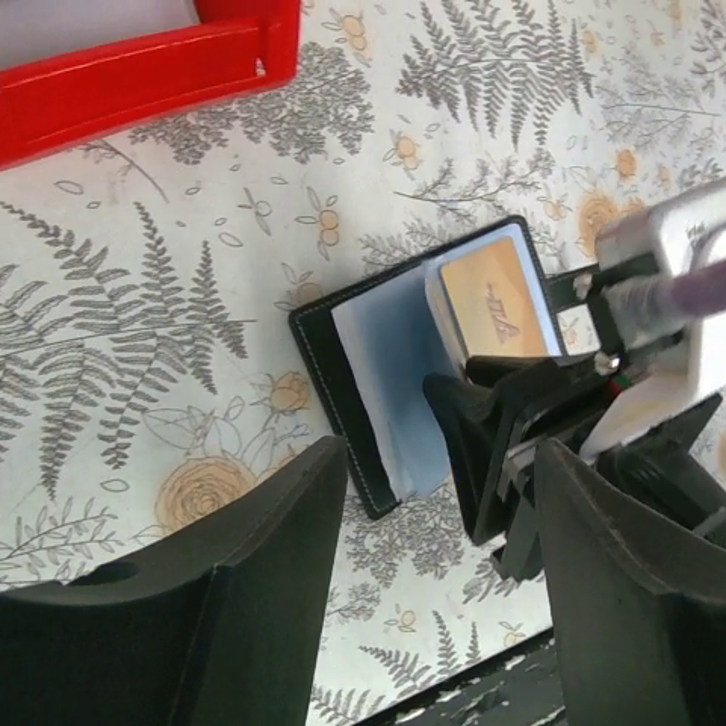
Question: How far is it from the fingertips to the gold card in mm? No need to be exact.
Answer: 200

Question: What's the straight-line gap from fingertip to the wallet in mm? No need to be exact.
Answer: 158

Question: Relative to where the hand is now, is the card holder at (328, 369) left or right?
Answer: left

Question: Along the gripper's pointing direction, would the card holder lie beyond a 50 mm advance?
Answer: Yes

